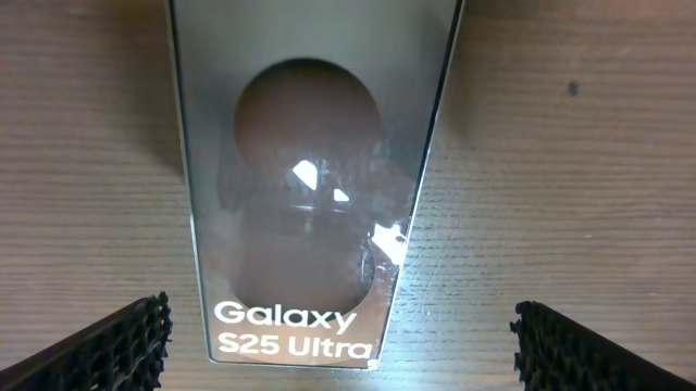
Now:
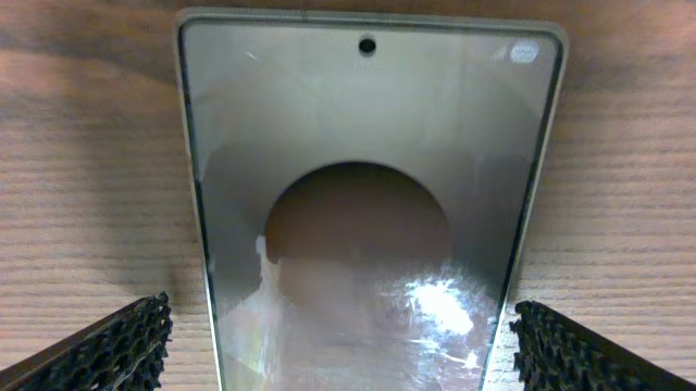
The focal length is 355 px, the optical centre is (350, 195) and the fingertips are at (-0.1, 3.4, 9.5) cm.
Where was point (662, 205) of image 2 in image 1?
[541, 115]
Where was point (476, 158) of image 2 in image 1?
[399, 60]
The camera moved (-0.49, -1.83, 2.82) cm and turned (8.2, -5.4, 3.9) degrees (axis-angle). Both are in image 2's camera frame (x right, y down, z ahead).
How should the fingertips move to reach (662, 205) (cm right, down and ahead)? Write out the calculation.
In image 1: (541, 115)
Lens distortion: small
With the camera's turn undone = (541, 115) rotated by (-8.2, 5.4, -3.9) degrees = (577, 150)
Parallax in x = 577 - 662 = -85 px
Pixels from centre = 577 - 350 = 227 px
Depth = (focal length · move right - pixels from centre · move ahead) / parallax = (355 · (-0.49) - 227 · 2.82) / (-85) = (-173.95 - 640.14) / (-85) = -814.09 / (-85) = 9.6 cm
Right of the camera ≈ 8.6 cm
Down from the camera ≈ 0.3 cm
From the fingertips = (right, down, depth) - fingertips = (8.6, 0.3, 9.6) - (-0.1, 3.4, 9.5) = (8.7, -3.1, 0.1) cm
Between the fingers? no
